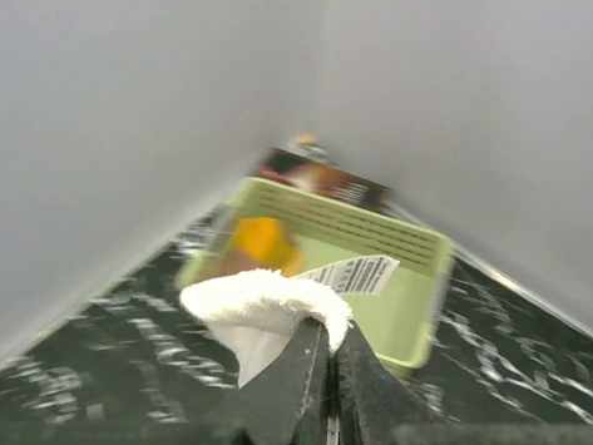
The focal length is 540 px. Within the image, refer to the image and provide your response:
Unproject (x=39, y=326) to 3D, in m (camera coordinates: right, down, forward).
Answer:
(-0.313, 0.129, 0.682)

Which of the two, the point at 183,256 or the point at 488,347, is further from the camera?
the point at 183,256

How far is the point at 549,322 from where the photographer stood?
2.380 feet

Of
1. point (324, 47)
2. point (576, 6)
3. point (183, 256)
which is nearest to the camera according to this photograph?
point (576, 6)

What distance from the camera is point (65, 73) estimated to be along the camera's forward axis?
21.98 inches

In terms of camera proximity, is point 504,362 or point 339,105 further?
point 339,105

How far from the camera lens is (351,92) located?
85.1 cm

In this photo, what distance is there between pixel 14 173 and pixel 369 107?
495 mm

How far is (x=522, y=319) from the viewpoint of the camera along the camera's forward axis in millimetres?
728

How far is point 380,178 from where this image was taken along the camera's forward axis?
2.958 ft

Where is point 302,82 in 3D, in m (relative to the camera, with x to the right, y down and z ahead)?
(0.012, -0.221, 0.873)

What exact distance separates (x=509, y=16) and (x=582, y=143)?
0.563ft

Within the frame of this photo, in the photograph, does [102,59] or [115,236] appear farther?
[115,236]

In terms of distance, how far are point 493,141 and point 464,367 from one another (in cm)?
30.2

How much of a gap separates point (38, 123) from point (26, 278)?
0.626 ft

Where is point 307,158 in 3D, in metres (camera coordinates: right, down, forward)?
(0.021, -0.104, 0.904)

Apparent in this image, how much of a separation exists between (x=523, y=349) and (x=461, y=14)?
43.6cm

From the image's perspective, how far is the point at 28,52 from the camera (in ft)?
1.703

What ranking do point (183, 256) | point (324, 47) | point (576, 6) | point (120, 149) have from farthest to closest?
point (324, 47), point (183, 256), point (120, 149), point (576, 6)

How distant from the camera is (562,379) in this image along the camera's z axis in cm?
66.8

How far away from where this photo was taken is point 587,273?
28.03 inches

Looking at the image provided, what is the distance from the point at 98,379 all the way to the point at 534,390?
53.5 cm

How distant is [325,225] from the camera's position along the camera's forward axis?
0.771 metres
